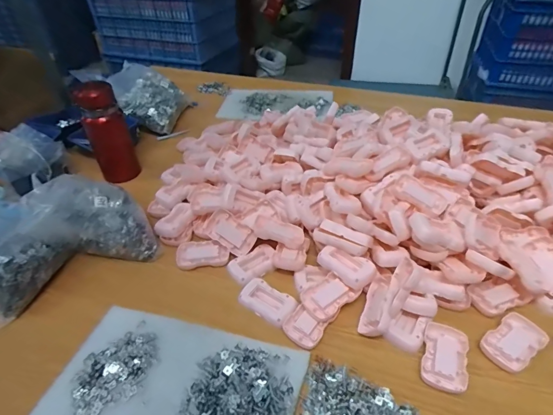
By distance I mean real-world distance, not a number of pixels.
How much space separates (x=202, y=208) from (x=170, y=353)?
0.276 meters

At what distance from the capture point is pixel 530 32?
2034 mm

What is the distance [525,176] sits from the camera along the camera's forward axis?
24.72 inches

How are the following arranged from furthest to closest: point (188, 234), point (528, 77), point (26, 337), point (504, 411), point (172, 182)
point (528, 77) → point (172, 182) → point (188, 234) → point (26, 337) → point (504, 411)

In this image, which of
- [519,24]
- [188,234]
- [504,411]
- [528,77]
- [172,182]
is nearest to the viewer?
[504,411]

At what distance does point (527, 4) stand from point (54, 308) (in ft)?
8.340

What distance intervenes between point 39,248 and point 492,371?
0.711 meters

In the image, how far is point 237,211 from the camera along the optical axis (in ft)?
2.151

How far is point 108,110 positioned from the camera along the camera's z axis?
78.9cm

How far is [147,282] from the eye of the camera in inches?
23.51

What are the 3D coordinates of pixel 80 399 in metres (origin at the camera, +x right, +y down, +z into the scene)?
(-0.247, 0.242, 0.448)

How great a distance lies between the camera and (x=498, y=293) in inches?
21.70

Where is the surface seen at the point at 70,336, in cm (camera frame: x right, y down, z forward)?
(-30.9, 19.4, 53.4)

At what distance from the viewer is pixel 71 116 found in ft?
3.635

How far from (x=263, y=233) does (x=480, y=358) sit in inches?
14.41

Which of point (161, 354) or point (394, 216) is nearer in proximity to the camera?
point (161, 354)

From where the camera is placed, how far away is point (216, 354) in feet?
1.557

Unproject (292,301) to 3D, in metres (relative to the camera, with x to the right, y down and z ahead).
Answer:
(0.024, 0.142, 0.538)

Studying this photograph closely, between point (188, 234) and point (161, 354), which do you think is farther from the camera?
point (188, 234)

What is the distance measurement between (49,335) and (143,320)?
0.138 meters

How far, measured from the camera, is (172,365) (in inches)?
18.72

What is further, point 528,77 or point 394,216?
point 528,77

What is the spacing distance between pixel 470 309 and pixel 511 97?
231.5 centimetres
